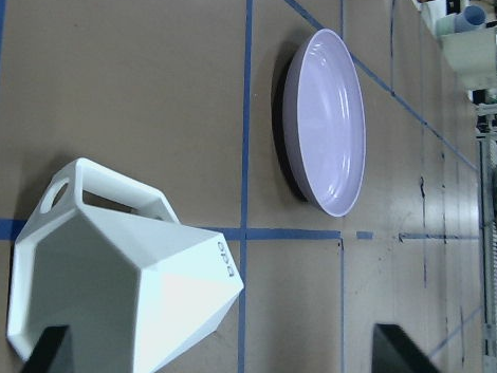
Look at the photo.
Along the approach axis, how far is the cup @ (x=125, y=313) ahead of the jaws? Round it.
Close to 0.03 metres.

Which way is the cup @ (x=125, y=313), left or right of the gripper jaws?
Left, as far as I can tell.

